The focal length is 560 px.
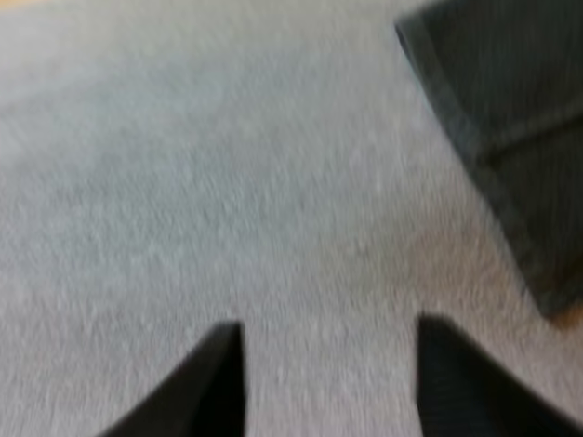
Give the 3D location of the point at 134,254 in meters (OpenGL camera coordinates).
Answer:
(-0.094, -0.021, -0.339)

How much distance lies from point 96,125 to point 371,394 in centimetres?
24.3

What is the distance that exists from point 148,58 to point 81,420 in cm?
22.8

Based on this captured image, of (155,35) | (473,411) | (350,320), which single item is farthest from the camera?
(155,35)

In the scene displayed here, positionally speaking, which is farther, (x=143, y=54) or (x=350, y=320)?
(x=143, y=54)

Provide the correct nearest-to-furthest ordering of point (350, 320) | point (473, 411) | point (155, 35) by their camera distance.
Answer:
point (473, 411) → point (350, 320) → point (155, 35)

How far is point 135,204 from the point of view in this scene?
0.349 metres

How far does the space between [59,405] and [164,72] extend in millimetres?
213

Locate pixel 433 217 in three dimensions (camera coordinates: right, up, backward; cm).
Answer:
(7.3, 0.1, -29.2)

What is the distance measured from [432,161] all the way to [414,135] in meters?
0.018

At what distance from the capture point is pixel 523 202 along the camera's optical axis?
0.912ft

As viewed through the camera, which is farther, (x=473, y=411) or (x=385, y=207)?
(x=385, y=207)

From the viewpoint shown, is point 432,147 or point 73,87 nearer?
point 432,147

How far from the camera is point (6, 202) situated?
37.8cm

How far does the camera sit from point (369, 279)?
0.961 ft

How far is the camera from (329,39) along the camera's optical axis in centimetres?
34.0

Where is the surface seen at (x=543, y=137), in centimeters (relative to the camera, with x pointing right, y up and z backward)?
(12.6, 4.1, -28.6)

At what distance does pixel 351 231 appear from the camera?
0.993ft

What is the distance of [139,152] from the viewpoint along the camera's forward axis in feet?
1.177

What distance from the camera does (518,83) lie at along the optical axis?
29.7 cm

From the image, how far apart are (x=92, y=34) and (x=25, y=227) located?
0.454ft

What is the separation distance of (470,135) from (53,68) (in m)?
0.284

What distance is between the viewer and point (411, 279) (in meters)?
0.286
